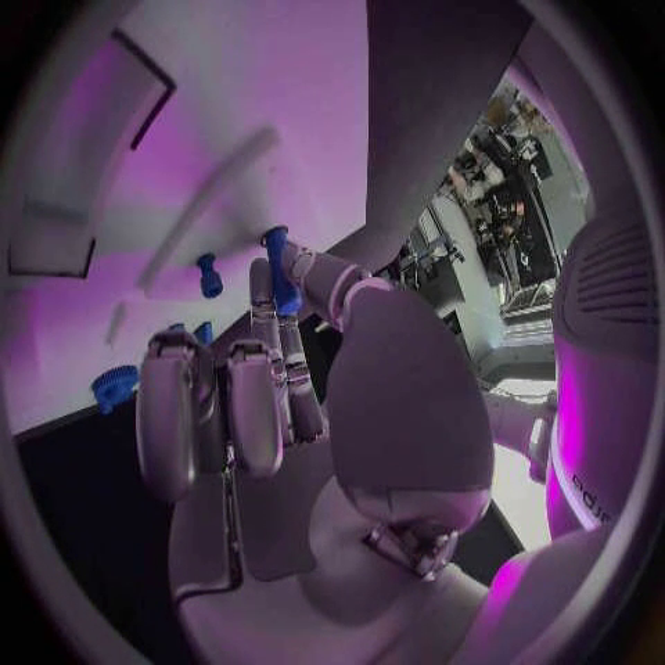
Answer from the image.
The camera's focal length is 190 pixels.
If I'm looking through this camera, how far away is the surface at 298,205 (cm)? Digits only.
12
Find the depth of the surface at 334,155. Measure in cm. Digits only.
10
what is distance of the surface at 471,287 to the camera
Measure in cm. Digits only.
233
What is the distance between the camera and the surface at 355,182 (cm)? Digits only.
13
